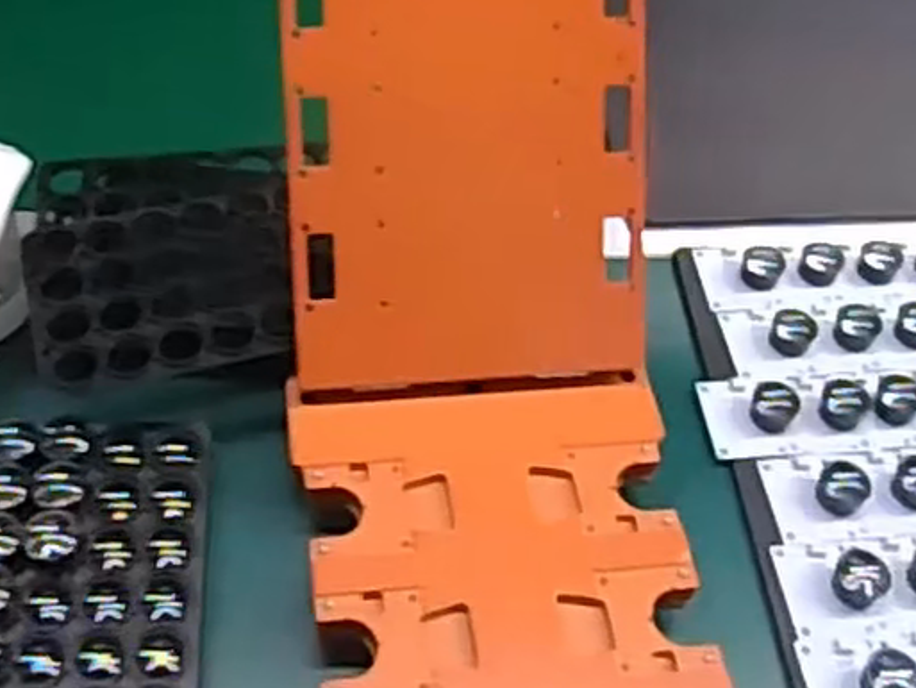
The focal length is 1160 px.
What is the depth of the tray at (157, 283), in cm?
56.9
